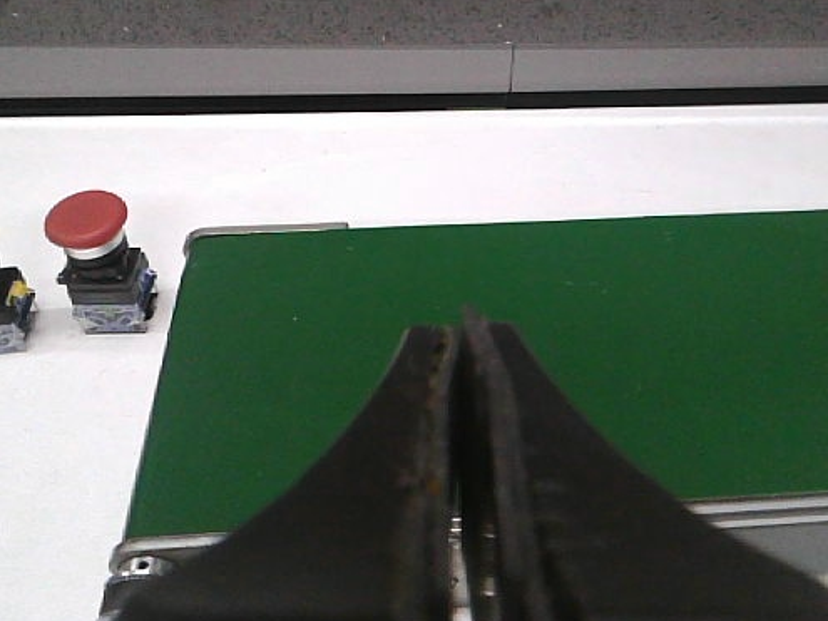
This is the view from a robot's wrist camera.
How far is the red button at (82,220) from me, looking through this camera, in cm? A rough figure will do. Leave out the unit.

40

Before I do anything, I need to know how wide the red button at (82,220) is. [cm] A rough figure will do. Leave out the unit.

4

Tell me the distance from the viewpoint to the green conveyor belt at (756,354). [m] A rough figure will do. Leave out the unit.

0.36

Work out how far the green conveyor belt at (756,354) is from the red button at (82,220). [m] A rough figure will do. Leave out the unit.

0.32

